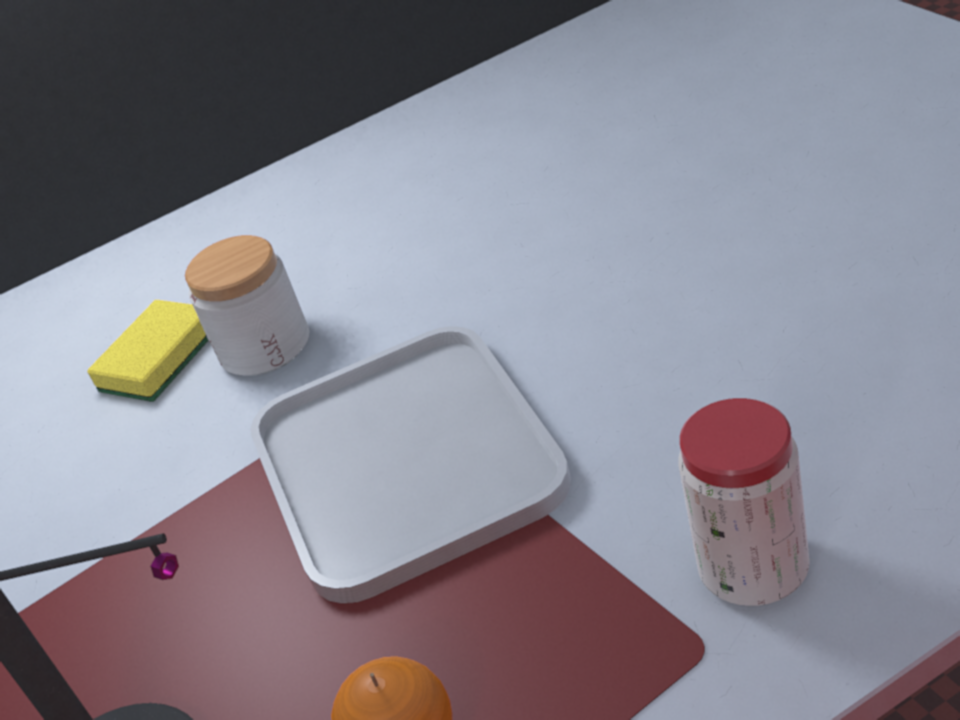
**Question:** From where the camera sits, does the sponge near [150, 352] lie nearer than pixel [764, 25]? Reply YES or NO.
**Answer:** YES.

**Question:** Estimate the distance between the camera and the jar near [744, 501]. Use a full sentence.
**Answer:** Looking through the camera, the jar near [744, 501] is about 74.9 cm away.

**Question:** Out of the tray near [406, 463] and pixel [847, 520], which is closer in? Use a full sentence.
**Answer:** Out of the tray near [406, 463] and pixel [847, 520], closest to the camera is pixel [847, 520].

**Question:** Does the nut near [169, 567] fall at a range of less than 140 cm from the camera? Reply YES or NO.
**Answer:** YES.

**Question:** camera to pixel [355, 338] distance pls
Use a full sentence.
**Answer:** Pixel [355, 338] sits 113.3 cm from the camera.

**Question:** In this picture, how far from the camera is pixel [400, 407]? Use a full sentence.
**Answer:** The camera is separated from pixel [400, 407] by 103.9 cm.

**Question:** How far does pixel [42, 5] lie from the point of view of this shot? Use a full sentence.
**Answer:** Measured from the camera, pixel [42, 5] is 122.0 cm away.

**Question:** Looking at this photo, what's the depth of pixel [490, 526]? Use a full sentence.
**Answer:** The range from the camera to pixel [490, 526] is 89.9 cm.

